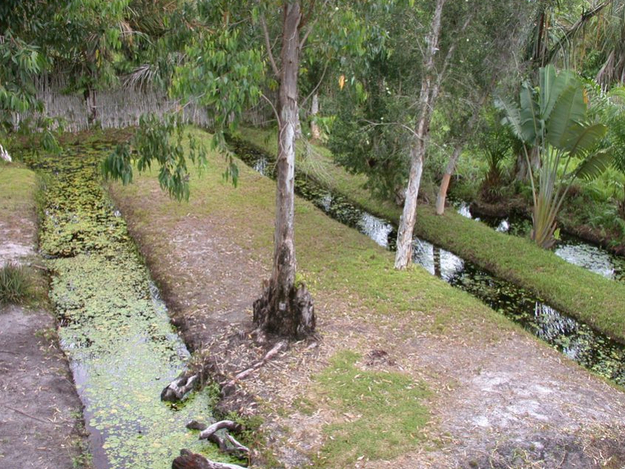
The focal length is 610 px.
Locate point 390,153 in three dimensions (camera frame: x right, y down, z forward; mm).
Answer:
(1480, -1530, 11635)

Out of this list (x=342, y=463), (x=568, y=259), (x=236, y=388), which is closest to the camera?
(x=342, y=463)

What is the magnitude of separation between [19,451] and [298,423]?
2.71 meters

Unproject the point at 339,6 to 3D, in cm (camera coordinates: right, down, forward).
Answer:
(33, -283, 759)

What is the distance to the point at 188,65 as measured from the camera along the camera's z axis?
20.9ft

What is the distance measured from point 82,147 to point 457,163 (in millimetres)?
11633

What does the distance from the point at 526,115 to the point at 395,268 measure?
409 cm

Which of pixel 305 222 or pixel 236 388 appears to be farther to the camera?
pixel 305 222

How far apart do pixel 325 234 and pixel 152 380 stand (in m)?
5.56

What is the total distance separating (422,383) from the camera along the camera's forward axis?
7.10m

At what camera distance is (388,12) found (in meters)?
8.60

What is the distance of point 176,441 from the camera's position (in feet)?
21.0

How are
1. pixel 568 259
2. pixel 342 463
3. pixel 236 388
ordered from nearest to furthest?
pixel 342 463
pixel 236 388
pixel 568 259

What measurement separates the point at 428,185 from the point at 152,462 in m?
10.8

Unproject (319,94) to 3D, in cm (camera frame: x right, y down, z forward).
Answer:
(15, -312, 1366)

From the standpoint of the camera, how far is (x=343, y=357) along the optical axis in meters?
7.59

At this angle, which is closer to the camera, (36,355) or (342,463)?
(342,463)

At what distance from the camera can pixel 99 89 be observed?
8.32 meters

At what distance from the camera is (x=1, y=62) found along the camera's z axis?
5.46 metres

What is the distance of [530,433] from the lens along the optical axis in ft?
20.6

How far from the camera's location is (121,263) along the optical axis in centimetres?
1080

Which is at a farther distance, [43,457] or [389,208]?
[389,208]

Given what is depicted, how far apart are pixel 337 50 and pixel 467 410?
14.5 feet
